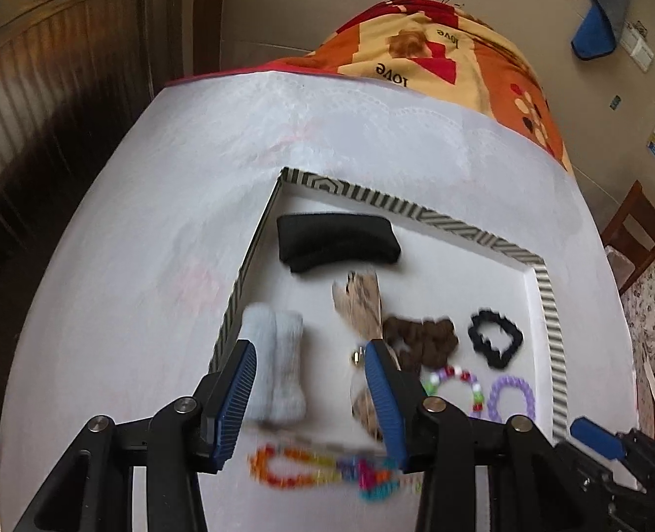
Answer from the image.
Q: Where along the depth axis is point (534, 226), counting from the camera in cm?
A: Close to 37 cm.
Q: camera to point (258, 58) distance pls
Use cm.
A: Maybe 58 cm.
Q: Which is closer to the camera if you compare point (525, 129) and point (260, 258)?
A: Point (260, 258) is closer to the camera.
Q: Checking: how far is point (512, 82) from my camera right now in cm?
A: The depth is 44 cm.
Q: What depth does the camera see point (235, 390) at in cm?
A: Approximately 9 cm.
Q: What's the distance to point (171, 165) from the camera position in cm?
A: Estimated at 29 cm.
